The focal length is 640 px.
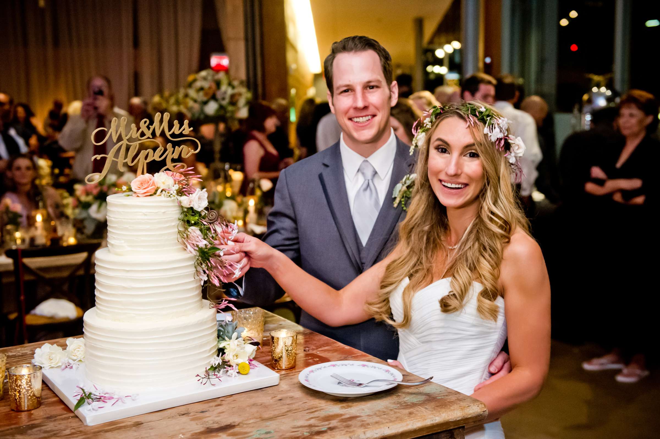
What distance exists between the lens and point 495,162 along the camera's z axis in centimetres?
214

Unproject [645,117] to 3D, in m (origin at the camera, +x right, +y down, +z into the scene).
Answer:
(2.51, -0.81, 5.09)

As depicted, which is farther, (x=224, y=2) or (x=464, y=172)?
(x=224, y=2)

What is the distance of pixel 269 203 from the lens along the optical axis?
634cm

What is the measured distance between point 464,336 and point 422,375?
0.20 meters

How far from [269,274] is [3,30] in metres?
8.55

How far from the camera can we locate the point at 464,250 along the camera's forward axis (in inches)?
84.4

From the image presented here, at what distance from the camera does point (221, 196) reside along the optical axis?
16.8 ft

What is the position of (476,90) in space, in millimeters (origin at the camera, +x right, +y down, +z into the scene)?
(1257, -1109, 5480)

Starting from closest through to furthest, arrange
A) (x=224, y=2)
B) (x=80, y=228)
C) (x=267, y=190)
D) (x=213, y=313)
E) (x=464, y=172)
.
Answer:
1. (x=213, y=313)
2. (x=464, y=172)
3. (x=80, y=228)
4. (x=267, y=190)
5. (x=224, y=2)

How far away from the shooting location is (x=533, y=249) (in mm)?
2029

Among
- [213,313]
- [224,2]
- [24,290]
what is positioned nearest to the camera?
[213,313]

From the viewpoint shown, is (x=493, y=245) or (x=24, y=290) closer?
(x=493, y=245)

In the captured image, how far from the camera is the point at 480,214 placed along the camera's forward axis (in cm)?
216

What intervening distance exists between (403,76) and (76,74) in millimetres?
5289

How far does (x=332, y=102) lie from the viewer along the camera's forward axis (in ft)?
8.83

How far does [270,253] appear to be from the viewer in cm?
221

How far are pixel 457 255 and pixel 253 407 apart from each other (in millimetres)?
932

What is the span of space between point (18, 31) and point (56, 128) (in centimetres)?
153

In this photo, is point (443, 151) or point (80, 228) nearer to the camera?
point (443, 151)

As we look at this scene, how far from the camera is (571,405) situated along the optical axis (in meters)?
4.24

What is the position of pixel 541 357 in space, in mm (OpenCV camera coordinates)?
(669, 435, 2018)

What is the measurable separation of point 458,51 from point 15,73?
20.9 ft
